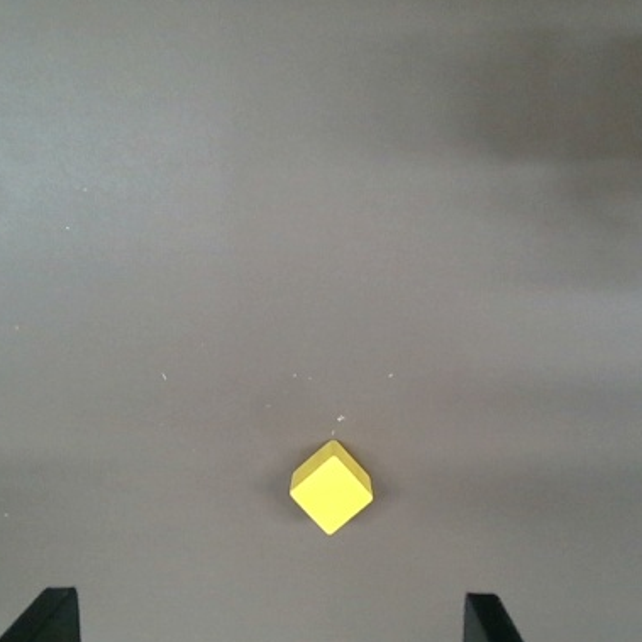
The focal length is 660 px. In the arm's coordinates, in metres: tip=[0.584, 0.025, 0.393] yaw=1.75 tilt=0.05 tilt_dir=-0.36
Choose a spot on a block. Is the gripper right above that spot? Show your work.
Block: at (332, 488)
Where the gripper would land: (314, 367)
Gap right in the picture ≈ 0.014 m
Gap up in the picture ≈ -0.090 m
Picture right, in the arm's axes = (cos(yaw), sin(yaw)) = (cos(1.75), sin(1.75)) = (-0.178, 0.984)
Picture up, in the arm's axes = (-sin(yaw), cos(yaw)) = (-0.984, -0.178)
Move = gap right × picture right + gap up × picture up = 0.014 × (-0.178, 0.984) + (-0.090) × (-0.984, -0.178) = (0.086, 0.030) m
Goal = tip + move = (0.584, 0.025) + (0.086, 0.030) = (0.670, 0.055) m
Distance to move = √(0.086² + 0.030²) = 0.091 m
Lined up (within 0.02 m)? 0.091 ≥ 0.02, so no
